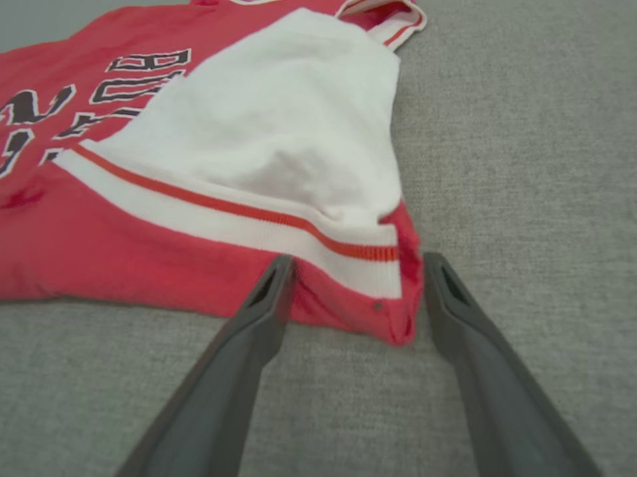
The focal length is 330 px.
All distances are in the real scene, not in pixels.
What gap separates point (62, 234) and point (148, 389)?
7.2 centimetres

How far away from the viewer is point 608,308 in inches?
3.15

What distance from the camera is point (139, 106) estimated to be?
184 mm

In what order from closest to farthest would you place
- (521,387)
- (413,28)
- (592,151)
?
(521,387)
(592,151)
(413,28)

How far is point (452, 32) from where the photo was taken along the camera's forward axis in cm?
16.9

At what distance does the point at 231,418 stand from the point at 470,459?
55mm

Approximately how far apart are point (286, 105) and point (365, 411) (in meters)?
0.10

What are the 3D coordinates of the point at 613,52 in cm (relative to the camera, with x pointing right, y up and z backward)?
(13.5, 8.6, -13.4)

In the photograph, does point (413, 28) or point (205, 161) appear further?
point (413, 28)

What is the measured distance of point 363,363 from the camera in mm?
89

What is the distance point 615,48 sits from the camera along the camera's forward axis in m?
0.14

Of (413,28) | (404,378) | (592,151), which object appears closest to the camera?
(404,378)

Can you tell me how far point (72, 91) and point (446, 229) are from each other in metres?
0.25

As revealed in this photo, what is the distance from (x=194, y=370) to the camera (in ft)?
0.23

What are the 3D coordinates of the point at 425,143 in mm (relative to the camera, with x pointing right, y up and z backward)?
(42, 37, -126)

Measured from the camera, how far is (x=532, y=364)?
0.256 feet

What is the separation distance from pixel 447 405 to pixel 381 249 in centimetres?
4.3

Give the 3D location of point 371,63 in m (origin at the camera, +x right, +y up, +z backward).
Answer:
(0.021, 0.071, -0.130)

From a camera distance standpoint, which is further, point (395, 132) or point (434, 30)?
point (434, 30)

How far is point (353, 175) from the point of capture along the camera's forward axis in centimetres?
9.2

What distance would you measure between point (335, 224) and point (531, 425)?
0.06 meters

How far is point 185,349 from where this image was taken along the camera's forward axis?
105 mm
